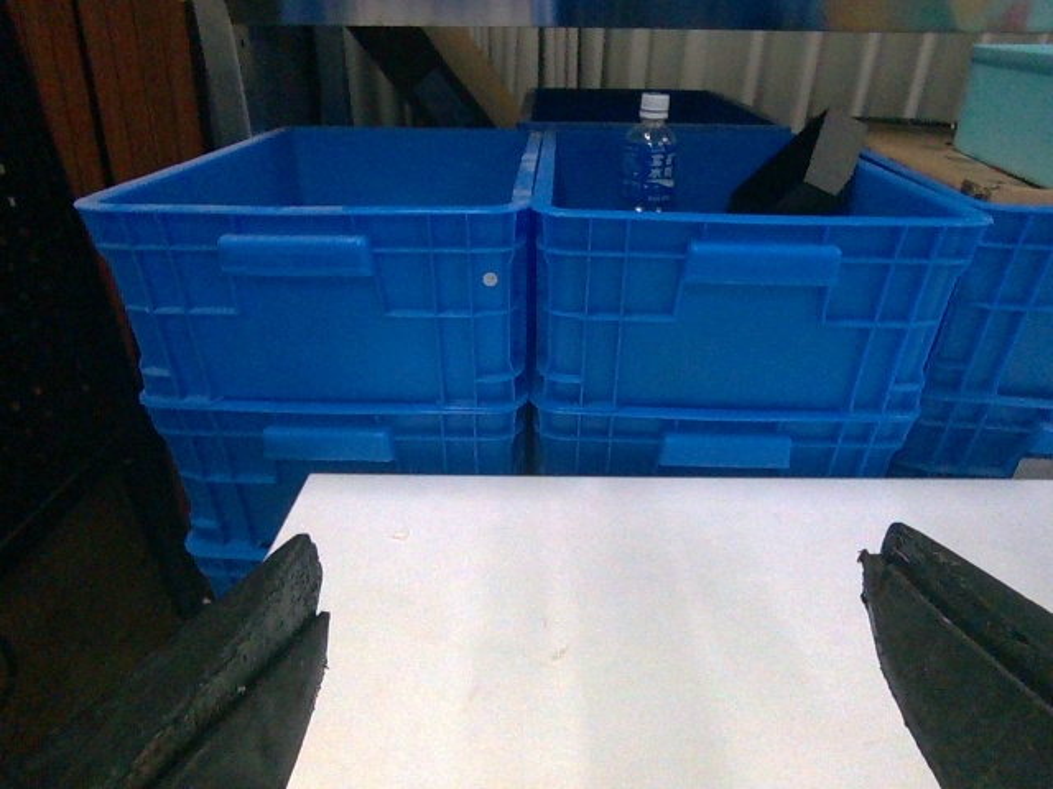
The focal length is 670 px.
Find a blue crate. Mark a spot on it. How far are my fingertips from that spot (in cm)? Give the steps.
Where the fingertips would meet: pixel (601, 558), depth ≈ 10.0 cm
Blue crate: pixel (298, 263), depth ≈ 45.2 cm
Forward = object depth - fingertip depth = 45.2 - 10.0 = 35.2 cm
Right of the fingertips ≈ -17.5 cm
Down from the fingertips ≈ -12.1 cm
Total distance = √(forward² + right² + down²) = √(35.2² + (-17.5)² + (-12.1)²) = 41.1 cm
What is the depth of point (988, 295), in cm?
51.6
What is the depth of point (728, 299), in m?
0.481
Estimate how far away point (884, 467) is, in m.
0.560
